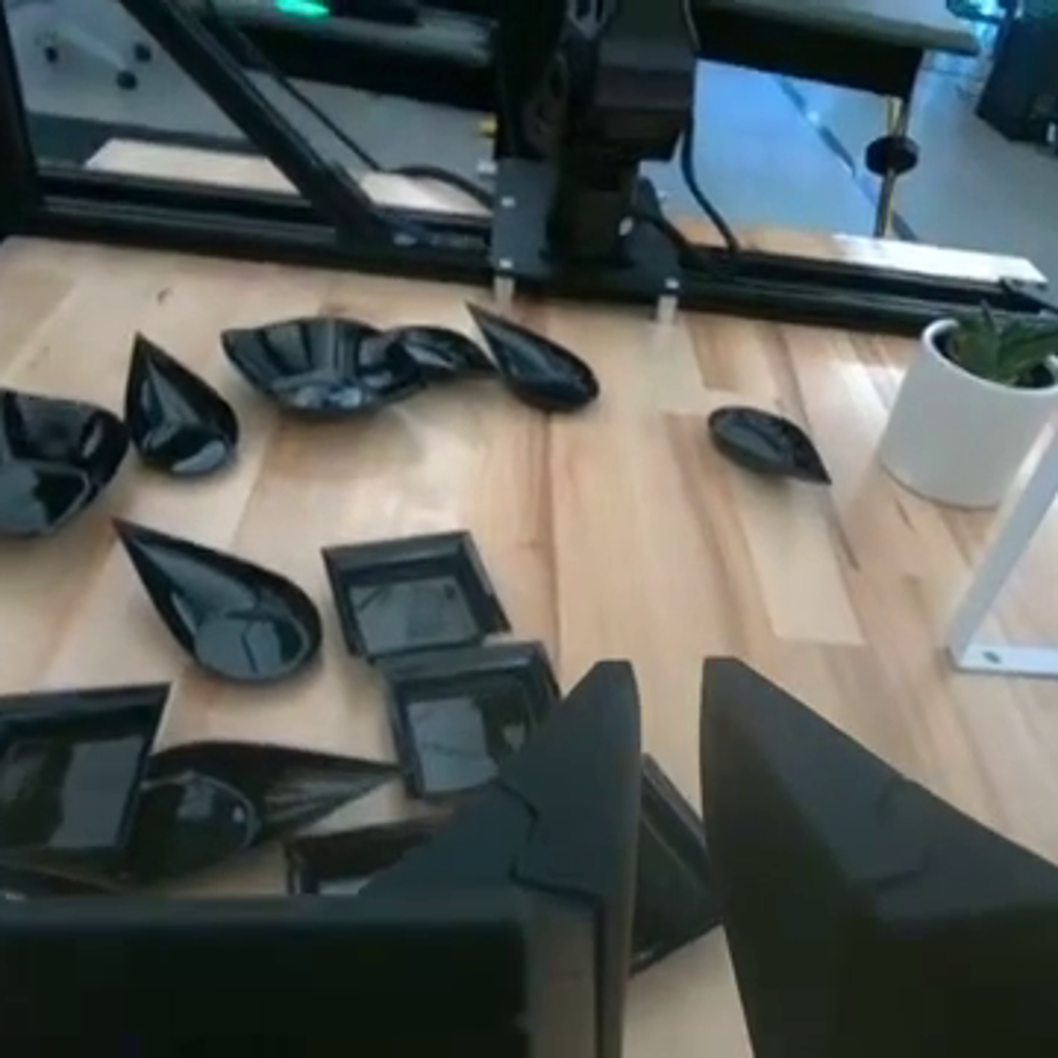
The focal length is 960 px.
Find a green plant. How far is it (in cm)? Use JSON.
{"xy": [994, 348], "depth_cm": 48.3}
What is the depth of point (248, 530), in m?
0.41
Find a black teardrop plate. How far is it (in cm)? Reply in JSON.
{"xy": [236, 612], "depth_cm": 35.9}
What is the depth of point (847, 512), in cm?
49.1
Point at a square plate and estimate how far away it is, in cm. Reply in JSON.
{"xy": [412, 598], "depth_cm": 38.5}
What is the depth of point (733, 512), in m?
0.48
